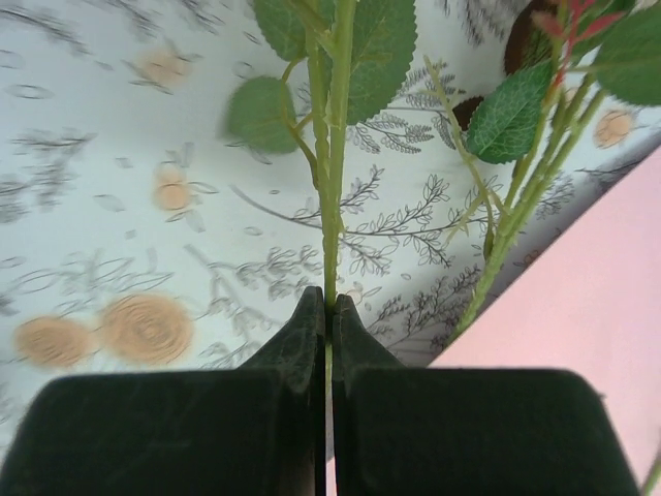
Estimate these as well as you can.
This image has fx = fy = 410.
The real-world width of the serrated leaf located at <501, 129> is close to 2.2 cm.
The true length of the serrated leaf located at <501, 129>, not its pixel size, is 3.4 cm.
